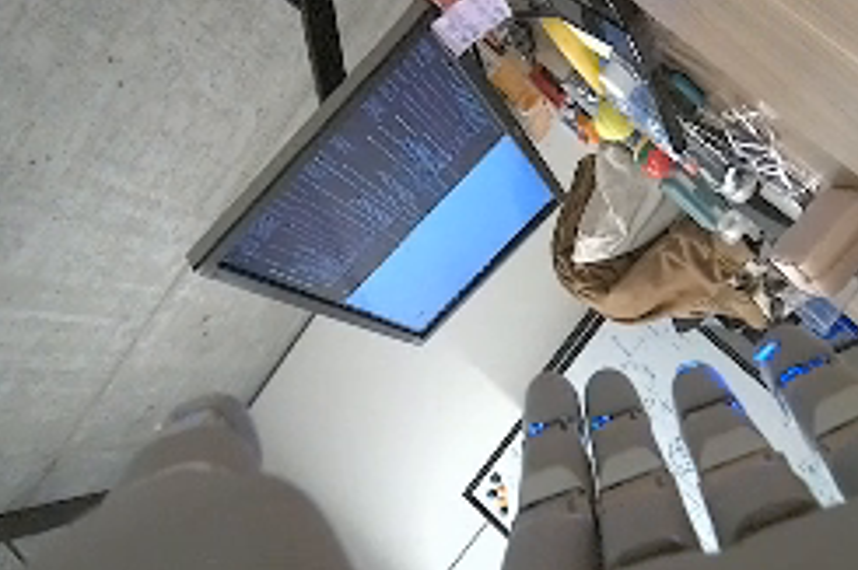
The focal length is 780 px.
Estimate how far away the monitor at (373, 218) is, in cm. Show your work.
Physical size ≈ 37.1 cm
Edges: (289, 303), (497, 95)
Size in pixels = √((497 − 289)² + (303 − 95)²) = 294 px
Distance from the camera = focal length × physical size ÷ size in pixels = 780 × 37.1 ÷ 294 = 98.4 cm
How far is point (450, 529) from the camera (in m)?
2.569
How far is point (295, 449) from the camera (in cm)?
268.0
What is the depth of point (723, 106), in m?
0.861
